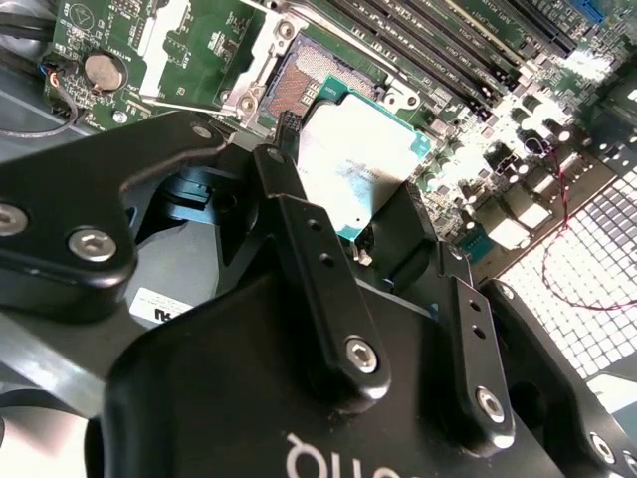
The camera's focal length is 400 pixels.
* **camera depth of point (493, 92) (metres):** 0.223
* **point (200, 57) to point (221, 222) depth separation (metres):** 0.107
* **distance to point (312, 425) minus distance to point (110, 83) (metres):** -0.165
